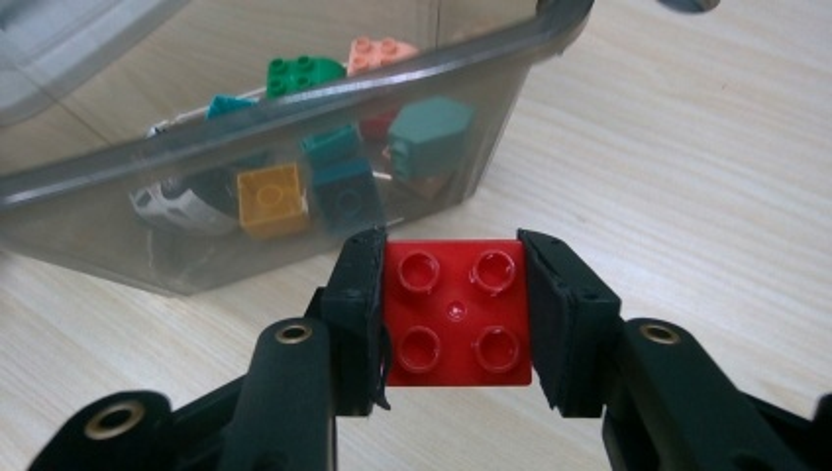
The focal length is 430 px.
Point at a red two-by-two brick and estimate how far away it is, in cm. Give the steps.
Position in the image: (454, 281)
Edge pixels: (455, 242), (458, 386)
Size in pixels = sqrt((458 - 455)**2 + (386 - 242)**2) = 144 px
Physical size ~ 3.1 cm
Distance = focal length * physical size / size in pixels = 430 * 3.1 / 144 = 9.3 cm
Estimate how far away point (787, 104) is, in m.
0.27
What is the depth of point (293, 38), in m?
0.30
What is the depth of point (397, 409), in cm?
20.2
